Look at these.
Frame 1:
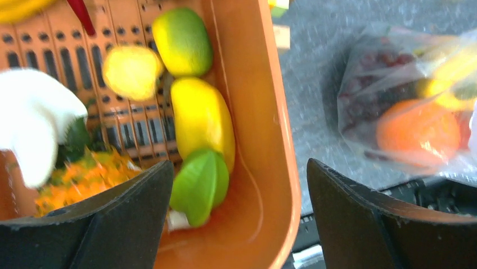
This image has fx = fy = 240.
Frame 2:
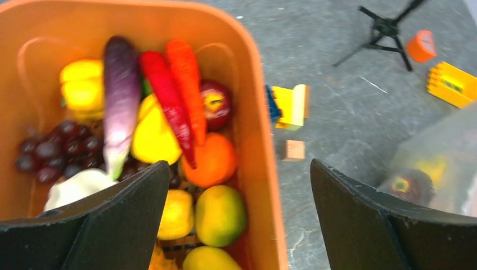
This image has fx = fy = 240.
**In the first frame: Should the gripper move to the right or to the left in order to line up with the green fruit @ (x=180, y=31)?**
left

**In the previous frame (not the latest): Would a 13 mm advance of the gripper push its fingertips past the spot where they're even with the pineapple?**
no

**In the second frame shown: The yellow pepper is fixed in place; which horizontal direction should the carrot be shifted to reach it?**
left

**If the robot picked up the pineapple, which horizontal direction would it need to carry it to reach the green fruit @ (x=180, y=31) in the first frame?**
right

